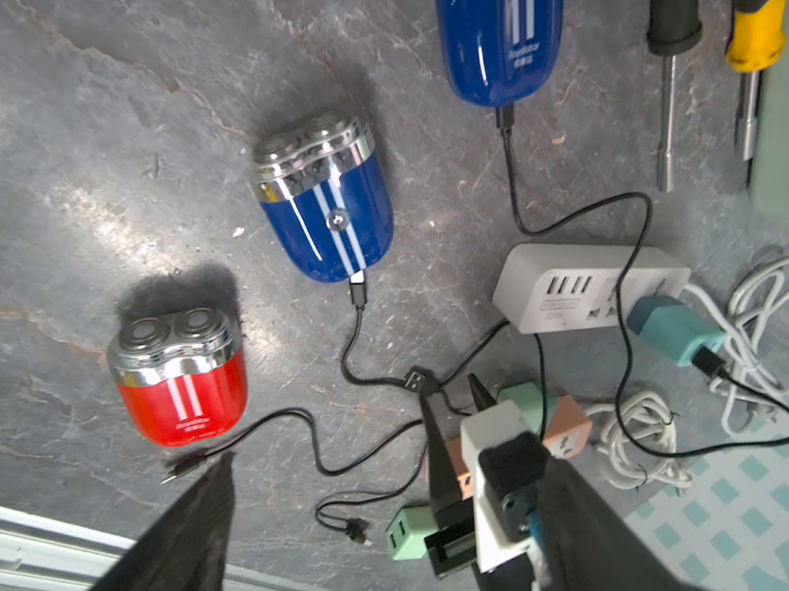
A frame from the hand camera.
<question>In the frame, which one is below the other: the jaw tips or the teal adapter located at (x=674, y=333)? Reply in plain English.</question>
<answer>The jaw tips appear below the teal adapter located at (x=674, y=333) in the frame.</answer>
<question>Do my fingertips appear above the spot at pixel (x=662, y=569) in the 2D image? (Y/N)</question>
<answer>Y.</answer>
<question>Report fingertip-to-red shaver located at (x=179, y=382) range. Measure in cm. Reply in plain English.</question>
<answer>Measured at the fingertips, my distance to the red shaver located at (x=179, y=382) is 13.3 centimeters.</answer>
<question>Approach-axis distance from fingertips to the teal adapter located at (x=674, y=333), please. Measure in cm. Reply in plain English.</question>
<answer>Looking down the gripper's axis, the fingertips are behind the teal adapter located at (x=674, y=333) by 16.8 centimeters.</answer>
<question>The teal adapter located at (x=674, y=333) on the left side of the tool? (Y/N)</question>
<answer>N.</answer>
